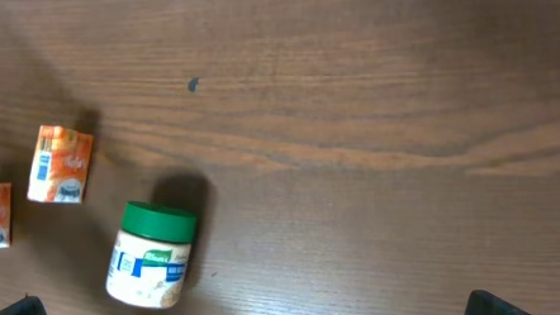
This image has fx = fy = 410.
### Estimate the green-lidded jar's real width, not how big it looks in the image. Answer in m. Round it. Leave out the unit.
0.06

